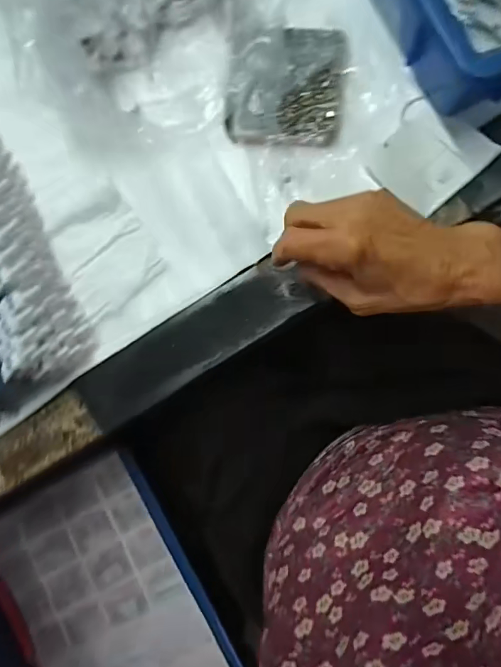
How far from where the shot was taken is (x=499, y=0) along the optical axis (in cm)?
32.4

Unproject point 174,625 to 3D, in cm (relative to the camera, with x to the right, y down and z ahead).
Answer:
(-9.7, 37.2, 51.3)

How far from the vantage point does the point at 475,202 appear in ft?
1.068

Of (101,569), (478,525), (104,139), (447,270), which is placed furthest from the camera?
(101,569)

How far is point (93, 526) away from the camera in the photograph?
524 millimetres

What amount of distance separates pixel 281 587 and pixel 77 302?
284 millimetres

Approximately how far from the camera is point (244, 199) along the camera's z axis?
34.3cm

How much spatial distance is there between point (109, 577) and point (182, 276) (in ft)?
1.377

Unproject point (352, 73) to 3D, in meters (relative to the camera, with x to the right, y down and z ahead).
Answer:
(0.086, -0.221, 0.341)

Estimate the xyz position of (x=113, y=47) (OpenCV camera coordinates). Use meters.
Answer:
(-0.122, -0.253, 0.356)

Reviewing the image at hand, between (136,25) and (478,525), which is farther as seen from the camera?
(136,25)

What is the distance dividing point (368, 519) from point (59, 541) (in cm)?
45.0

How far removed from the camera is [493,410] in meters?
0.365

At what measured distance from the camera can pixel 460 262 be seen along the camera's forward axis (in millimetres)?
220

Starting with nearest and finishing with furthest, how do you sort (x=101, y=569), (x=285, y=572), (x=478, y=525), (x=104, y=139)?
(x=478, y=525)
(x=285, y=572)
(x=104, y=139)
(x=101, y=569)

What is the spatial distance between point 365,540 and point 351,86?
1.190ft

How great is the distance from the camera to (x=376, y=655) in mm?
217

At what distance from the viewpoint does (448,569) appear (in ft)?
0.767

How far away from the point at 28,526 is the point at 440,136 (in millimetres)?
658

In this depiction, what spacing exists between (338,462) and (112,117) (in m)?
0.360

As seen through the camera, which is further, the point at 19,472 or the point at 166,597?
the point at 166,597

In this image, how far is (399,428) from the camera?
0.345 m

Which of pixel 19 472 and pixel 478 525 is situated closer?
pixel 478 525
